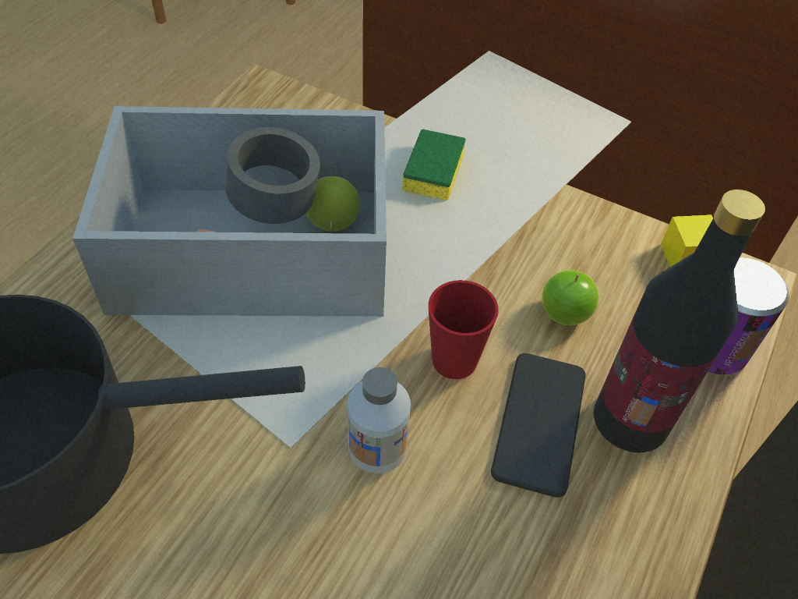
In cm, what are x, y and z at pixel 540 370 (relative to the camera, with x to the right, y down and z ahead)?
(14.6, 7.4, 82.6)

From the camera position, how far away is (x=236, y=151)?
33.31 inches

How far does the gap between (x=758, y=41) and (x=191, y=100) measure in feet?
4.700

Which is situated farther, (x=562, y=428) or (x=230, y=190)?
(x=230, y=190)

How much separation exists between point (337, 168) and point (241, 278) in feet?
0.694

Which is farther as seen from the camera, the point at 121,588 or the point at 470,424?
the point at 470,424

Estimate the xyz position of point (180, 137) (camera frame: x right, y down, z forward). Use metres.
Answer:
(-0.249, -0.185, 0.913)

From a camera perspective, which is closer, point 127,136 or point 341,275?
point 341,275

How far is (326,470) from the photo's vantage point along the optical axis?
0.756 m

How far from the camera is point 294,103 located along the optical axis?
1.096 meters

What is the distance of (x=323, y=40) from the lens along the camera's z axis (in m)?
2.264

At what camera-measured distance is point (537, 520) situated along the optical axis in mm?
733

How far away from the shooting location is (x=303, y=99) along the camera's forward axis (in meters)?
1.102

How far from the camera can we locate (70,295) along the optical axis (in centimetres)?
87.5

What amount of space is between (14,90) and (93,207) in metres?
1.525

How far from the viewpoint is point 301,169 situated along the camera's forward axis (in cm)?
89.5

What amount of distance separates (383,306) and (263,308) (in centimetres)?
12.8

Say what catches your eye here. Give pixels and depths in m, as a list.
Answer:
- phone (539, 425): 0.786 m
